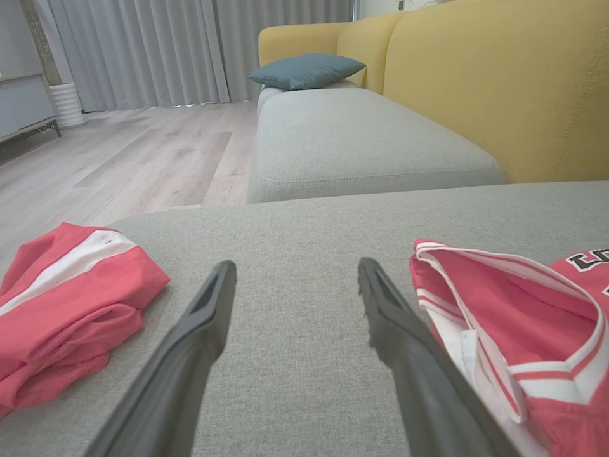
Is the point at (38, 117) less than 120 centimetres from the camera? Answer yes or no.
No.
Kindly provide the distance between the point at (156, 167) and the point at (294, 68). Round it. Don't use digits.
Ninety-two centimetres.
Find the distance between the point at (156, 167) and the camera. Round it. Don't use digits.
One hundred seventy-two centimetres.
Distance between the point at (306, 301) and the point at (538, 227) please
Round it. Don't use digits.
Twenty-nine centimetres.
